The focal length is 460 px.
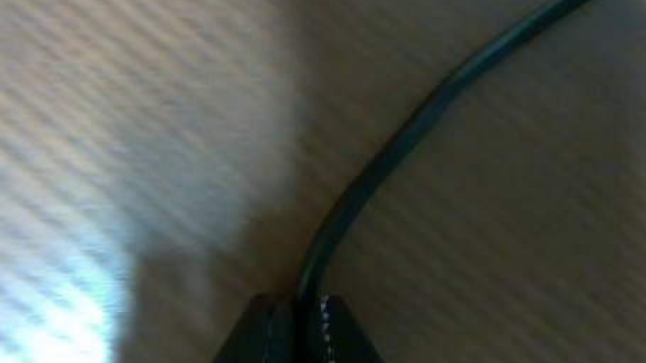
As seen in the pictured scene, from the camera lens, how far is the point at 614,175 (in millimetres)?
112

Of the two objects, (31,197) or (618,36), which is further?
(618,36)

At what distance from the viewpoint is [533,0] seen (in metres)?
0.110

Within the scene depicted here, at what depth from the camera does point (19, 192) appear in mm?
92

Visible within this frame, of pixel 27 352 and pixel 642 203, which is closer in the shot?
pixel 27 352

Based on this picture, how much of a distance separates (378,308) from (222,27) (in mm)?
70

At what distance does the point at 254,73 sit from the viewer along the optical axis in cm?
9.9

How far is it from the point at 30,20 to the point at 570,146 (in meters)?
0.124

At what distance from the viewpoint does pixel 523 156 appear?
109 millimetres

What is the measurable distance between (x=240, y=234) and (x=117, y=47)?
48 millimetres

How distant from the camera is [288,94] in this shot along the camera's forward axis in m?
0.101

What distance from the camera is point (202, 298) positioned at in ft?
0.319

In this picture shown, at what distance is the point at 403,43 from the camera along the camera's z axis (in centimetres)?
10.5

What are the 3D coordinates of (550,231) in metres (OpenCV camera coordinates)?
(0.052, 0.012, 0.110)

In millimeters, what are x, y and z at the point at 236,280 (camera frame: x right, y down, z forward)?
(-19, 21, 98)

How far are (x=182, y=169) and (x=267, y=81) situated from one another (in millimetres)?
26

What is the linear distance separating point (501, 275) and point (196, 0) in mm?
92

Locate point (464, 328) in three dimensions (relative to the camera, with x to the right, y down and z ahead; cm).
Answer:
(3.2, 3.3, 10.6)

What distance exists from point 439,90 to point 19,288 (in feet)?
0.325

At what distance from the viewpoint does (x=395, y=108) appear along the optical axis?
4.11 inches
